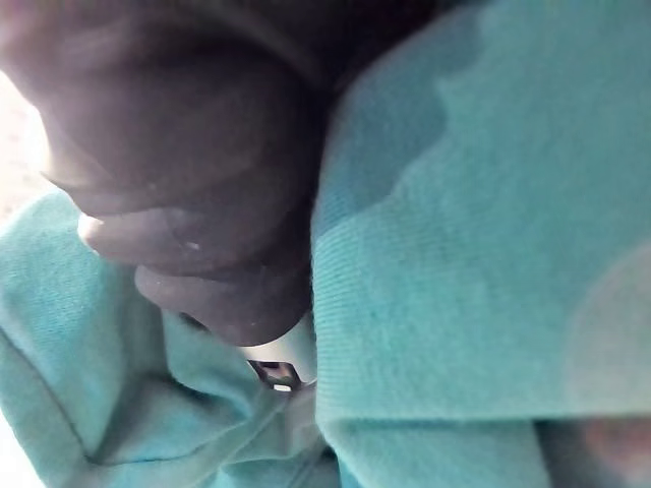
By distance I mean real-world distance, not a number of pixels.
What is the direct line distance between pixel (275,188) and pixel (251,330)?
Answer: roughly 0.03 m
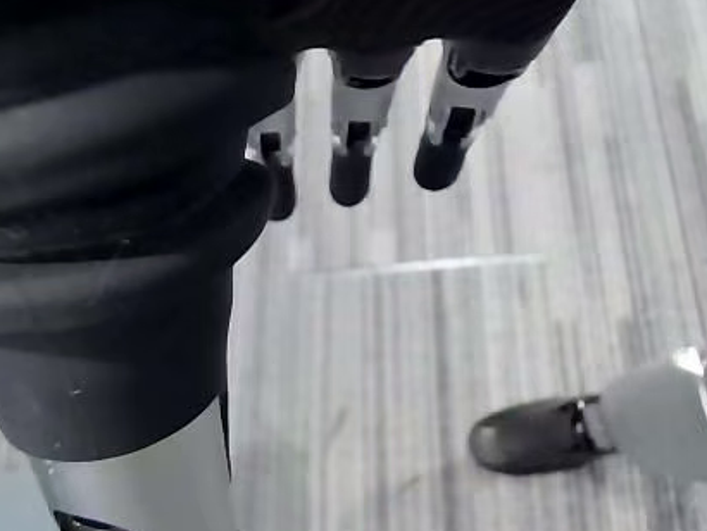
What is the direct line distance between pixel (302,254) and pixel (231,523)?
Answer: roughly 0.62 m
